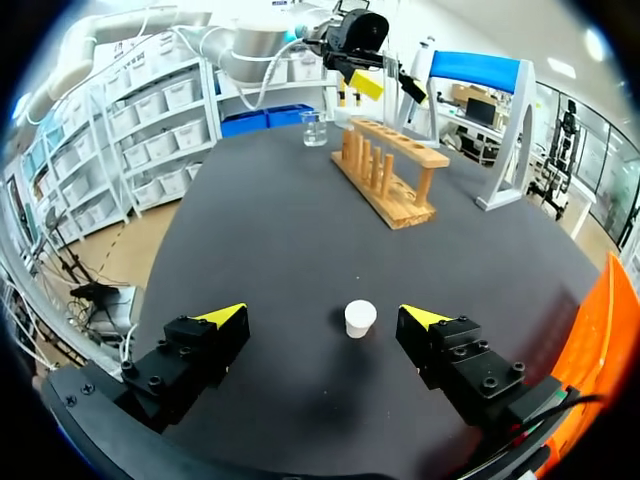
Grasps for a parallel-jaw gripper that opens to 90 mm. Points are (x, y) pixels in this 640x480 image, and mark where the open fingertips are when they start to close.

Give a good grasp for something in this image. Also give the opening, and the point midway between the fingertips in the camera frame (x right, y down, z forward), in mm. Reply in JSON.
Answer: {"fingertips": [[330, 319], [385, 330]], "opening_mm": 42, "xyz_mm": [25, 68, 145]}

